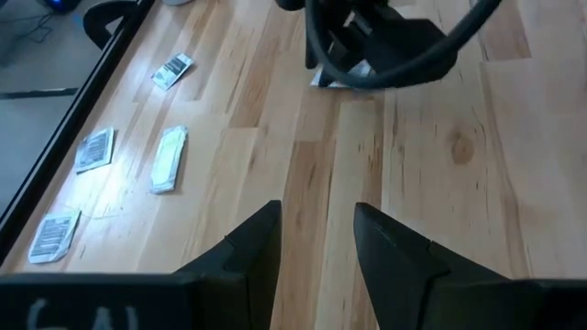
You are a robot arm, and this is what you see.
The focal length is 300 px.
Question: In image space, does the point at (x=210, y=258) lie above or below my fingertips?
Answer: Below

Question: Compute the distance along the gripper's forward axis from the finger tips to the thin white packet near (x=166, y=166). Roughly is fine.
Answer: Approximately 0.21 m

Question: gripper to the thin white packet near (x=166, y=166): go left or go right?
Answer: Left

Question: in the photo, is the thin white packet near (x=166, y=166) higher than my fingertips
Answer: Yes

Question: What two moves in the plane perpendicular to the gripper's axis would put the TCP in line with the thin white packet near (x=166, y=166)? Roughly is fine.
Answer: Left 0.15 m and down 0.06 m

